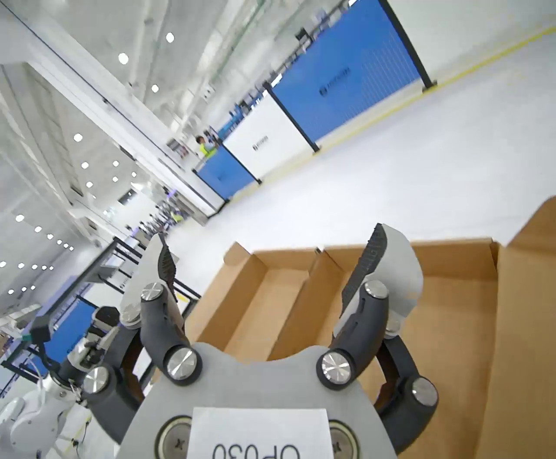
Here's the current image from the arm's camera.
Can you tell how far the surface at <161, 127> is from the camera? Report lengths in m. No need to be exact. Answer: Approximately 2.76m
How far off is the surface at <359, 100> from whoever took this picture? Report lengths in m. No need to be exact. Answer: Approximately 2.15m
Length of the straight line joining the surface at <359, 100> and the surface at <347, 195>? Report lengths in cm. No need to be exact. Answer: Approximately 117cm
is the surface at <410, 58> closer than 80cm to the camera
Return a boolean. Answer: False
